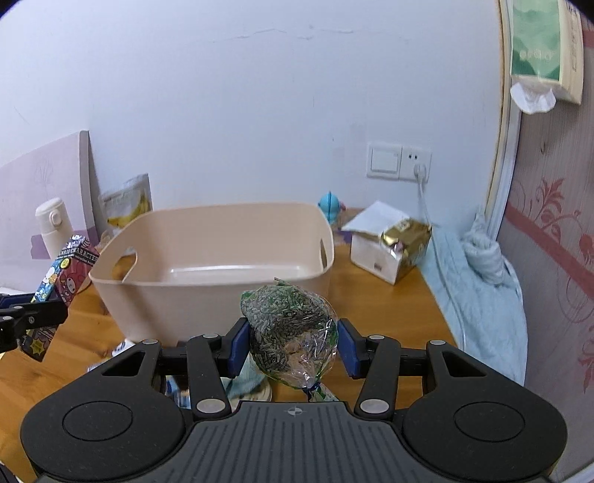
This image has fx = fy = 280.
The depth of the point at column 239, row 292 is 25.5 centimetres.
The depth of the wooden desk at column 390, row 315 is 37.7 centimetres.
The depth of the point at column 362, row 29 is 46.0 centimetres.
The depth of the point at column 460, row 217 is 70.9 centimetres.
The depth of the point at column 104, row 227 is 73.4 centimetres.
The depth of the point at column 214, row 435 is 4.6 centimetres.
